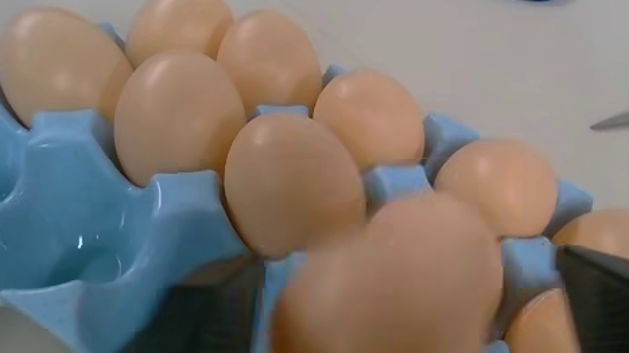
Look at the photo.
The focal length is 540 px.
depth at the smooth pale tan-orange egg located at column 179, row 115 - 0.156 m
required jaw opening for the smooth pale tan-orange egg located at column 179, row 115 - 0.037 m
